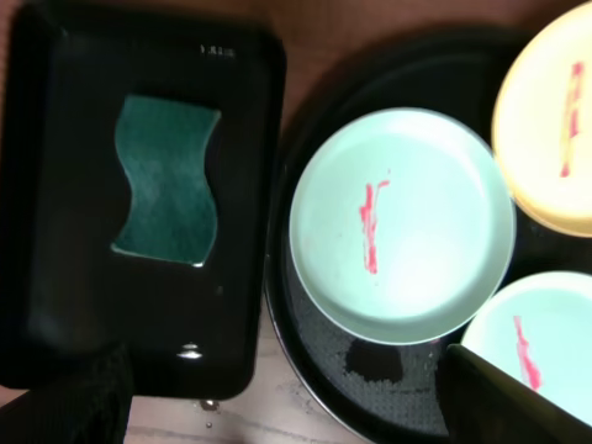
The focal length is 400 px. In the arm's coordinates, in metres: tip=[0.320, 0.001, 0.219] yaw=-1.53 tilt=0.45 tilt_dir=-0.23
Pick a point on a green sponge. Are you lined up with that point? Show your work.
Green sponge: pixel (165, 127)
Where the gripper would land: (247, 257)
Gap right in the picture: about -0.060 m
Gap up in the picture: about 0.097 m
Picture right, in the arm's axes = (cos(yaw), sin(yaw)) = (cos(-1.53), sin(-1.53)) = (0.041, -0.999)
Picture up, in the arm's axes = (-sin(yaw), cos(yaw)) = (0.999, 0.041)
Move = gap right * picture right + gap up * picture up = -0.060 * (0.041, -0.999) + 0.097 * (0.999, 0.041) = (0.094, 0.064) m
New position = tip + move = (0.320, 0.001) + (0.094, 0.064) = (0.414, 0.065) m
Distance to move = sqrt(0.094^2 + 0.064^2) = 0.114 m
Lined up (within 0.02 m)? 0.114 >= 0.02, so no
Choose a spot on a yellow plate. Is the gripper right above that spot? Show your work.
Yellow plate: pixel (585, 115)
Where the gripper would land: (247, 257)
Gap right in the picture: about 0.276 m
Gap up in the picture: about 0.119 m
Picture right, in the arm's axes = (cos(yaw), sin(yaw)) = (cos(-1.53), sin(-1.53)) = (0.041, -0.999)
Picture up, in the arm's axes = (-sin(yaw), cos(yaw)) = (0.999, 0.041)
Move = gap right * picture right + gap up * picture up = 0.276 * (0.041, -0.999) + 0.119 * (0.999, 0.041) = (0.130, -0.271) m
New position = tip + move = (0.320, 0.001) + (0.130, -0.271) = (0.450, -0.270) m
Distance to move = sqrt(0.130^2 + (-0.271)^2) = 0.301 m
Lined up (within 0.02 m)? 0.301 >= 0.02, so no
